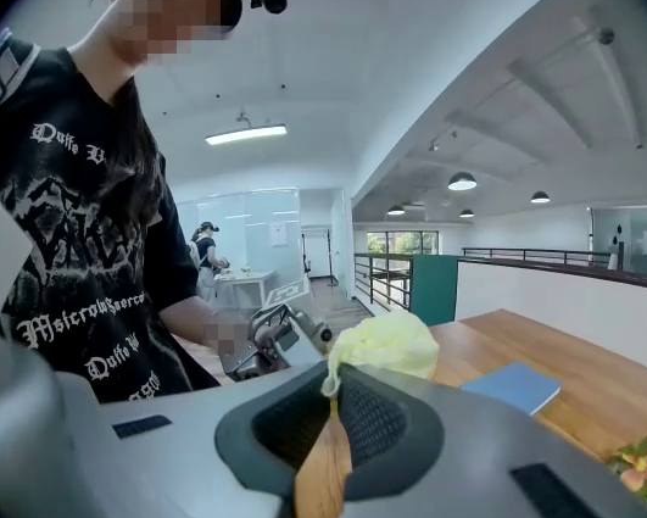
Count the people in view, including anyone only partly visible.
There are two people in view.
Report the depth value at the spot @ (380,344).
Approximately 0.11 m.
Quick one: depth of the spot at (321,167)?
Approximately 3.60 m.
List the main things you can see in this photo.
In view are a person in a black printed T-shirt holding a device, another person by a white table, a crumpled pale yellow item, a wooden tabletop, a flat blue item, railings and ceiling lights.
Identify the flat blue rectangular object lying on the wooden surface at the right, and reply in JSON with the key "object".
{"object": "book or notebook"}
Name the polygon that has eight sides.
An octagon
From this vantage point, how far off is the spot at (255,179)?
Approximately 3.52 m.
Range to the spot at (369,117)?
Approximately 2.45 m.
